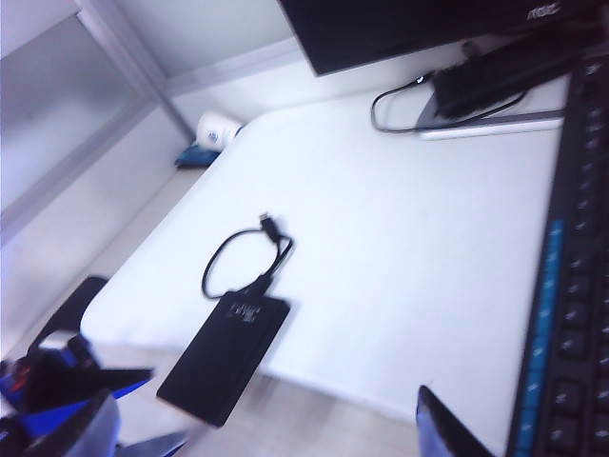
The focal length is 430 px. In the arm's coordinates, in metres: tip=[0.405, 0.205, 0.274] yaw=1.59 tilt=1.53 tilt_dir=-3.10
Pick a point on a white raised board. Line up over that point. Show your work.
White raised board: pixel (400, 248)
Spot straight below the gripper: below the image
Offset right in the image ≈ 0.009 m
Offset up in the image ≈ 0.255 m
Image right, in the arm's axes = (cos(yaw), sin(yaw)) = (cos(1.59), sin(1.59)) = (-0.019, 1.000)
Image up, in the arm's axes = (-sin(yaw), cos(yaw)) = (-1.000, -0.019)
Move = offset right × image right + offset up × image up = 0.009 × (-0.019, 1.000) + 0.255 × (-1.000, -0.019) = (-0.255, 0.004) m
Goal = tip + move = (0.405, 0.205) + (-0.255, 0.004) = (0.150, 0.209) m
Distance to move = √((-0.255)² + 0.004²) = 0.255 m
Lined up before the move (within 0.02 m)? 0.255 ≥ 0.02, so no
